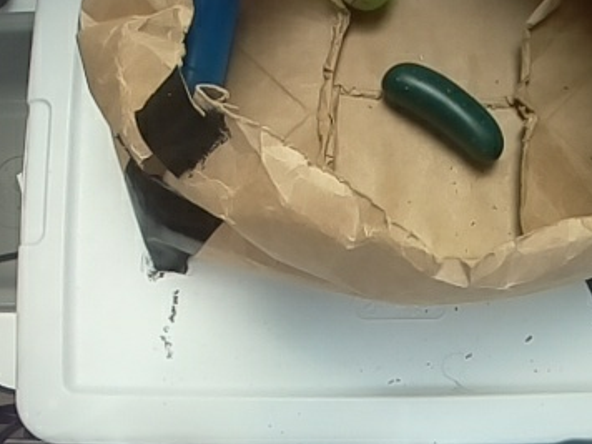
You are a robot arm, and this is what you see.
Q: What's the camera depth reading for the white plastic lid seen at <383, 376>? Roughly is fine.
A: 0.27 m
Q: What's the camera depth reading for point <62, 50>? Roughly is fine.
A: 0.32 m
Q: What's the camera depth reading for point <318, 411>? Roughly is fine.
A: 0.27 m
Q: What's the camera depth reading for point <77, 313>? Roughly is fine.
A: 0.29 m
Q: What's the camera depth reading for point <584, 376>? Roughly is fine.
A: 0.27 m
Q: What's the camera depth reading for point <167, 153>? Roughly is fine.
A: 0.18 m
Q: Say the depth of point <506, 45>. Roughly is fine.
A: 0.31 m
